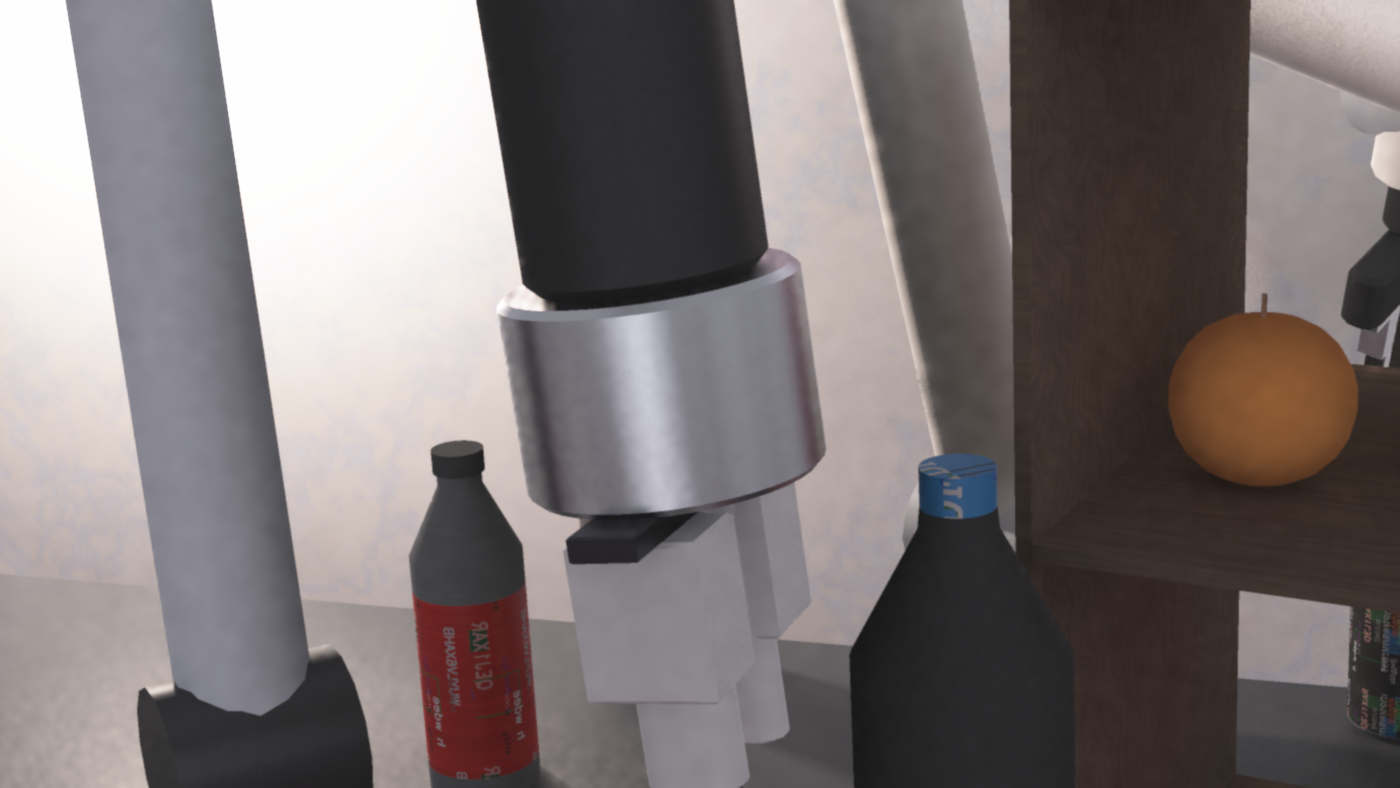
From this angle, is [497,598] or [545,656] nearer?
[497,598]

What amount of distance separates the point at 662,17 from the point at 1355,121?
1052 mm

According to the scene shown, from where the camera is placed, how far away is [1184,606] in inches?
44.34

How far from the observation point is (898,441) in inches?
68.53

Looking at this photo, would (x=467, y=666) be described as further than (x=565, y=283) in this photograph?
Yes

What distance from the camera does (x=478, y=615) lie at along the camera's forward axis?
1.244m

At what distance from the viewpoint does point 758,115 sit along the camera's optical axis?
1700 millimetres

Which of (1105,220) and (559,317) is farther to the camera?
(1105,220)

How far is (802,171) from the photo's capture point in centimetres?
170.2

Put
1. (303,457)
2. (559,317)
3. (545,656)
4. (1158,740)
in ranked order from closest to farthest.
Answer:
(559,317) → (1158,740) → (545,656) → (303,457)

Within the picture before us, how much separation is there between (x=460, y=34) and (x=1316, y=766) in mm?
889

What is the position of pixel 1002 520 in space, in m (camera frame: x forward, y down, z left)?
(1.269, 0.073, -0.174)

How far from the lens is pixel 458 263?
1.821 meters

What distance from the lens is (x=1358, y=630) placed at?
4.226 feet

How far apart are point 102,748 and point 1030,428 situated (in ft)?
2.359

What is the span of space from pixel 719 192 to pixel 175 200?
47.2 centimetres

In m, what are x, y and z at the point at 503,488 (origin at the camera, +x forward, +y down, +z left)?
(1.869, 0.080, 0.166)

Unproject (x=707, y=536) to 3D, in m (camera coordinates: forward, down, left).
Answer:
(0.473, 0.031, -0.002)

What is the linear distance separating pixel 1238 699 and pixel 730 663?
3.091ft

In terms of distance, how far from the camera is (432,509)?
124.9 centimetres

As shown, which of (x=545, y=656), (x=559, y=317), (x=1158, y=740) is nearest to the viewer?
(x=559, y=317)

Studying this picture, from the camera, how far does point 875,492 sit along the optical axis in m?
1.760

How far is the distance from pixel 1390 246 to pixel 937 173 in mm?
406
